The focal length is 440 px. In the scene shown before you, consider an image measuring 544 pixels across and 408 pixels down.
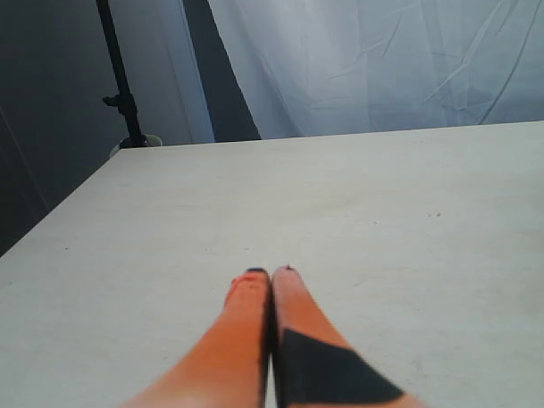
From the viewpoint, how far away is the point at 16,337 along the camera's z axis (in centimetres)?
41.0

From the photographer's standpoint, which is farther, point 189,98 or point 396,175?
point 189,98

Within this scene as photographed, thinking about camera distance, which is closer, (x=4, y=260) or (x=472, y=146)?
(x=4, y=260)

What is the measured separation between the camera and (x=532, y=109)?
28.81 inches

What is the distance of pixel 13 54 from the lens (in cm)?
116.2

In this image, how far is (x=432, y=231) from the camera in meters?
0.460

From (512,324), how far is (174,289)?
0.294 m

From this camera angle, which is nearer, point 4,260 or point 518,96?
point 4,260

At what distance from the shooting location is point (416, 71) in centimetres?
73.2

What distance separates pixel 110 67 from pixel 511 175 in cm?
100.3

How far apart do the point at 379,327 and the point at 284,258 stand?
0.125m

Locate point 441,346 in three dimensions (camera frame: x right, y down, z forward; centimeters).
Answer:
(12.7, 10.7, 34.0)

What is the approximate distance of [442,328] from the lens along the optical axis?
0.354 metres

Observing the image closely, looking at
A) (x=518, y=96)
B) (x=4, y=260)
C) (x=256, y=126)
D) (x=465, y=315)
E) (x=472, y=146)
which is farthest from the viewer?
(x=256, y=126)

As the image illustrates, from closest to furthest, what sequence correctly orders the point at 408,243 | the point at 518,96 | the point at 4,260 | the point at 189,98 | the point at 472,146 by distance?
1. the point at 408,243
2. the point at 4,260
3. the point at 472,146
4. the point at 518,96
5. the point at 189,98

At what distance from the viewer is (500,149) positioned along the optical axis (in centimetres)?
59.1

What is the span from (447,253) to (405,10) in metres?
0.441

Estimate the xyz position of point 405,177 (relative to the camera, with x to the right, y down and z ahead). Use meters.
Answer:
(0.169, -0.034, 0.562)

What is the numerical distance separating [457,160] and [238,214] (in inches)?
11.67

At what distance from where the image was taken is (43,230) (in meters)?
0.571

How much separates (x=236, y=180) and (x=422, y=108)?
367 millimetres

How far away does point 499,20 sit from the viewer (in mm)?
674

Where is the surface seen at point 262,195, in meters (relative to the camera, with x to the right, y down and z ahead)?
(-0.013, -0.012, 0.574)
